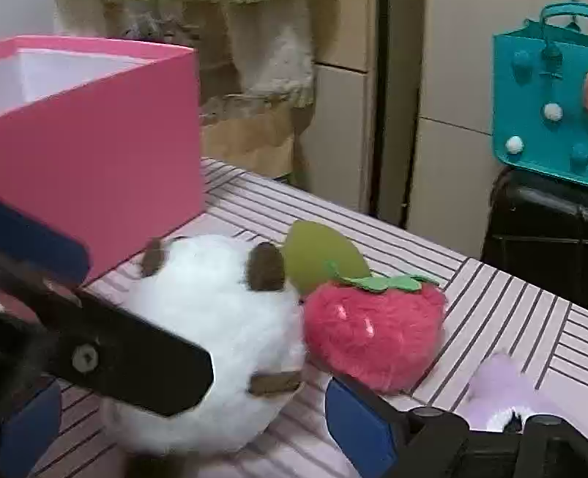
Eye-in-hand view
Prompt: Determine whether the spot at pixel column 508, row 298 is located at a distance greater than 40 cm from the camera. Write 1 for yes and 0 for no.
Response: 0

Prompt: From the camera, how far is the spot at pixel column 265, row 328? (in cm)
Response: 17.0

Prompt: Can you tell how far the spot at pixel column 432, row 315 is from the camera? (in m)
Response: 0.218

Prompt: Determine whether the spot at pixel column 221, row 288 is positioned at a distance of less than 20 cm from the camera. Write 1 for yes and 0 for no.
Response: 1

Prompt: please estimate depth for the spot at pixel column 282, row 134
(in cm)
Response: 114.8

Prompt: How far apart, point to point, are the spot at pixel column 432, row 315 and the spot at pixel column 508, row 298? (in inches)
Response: 3.5

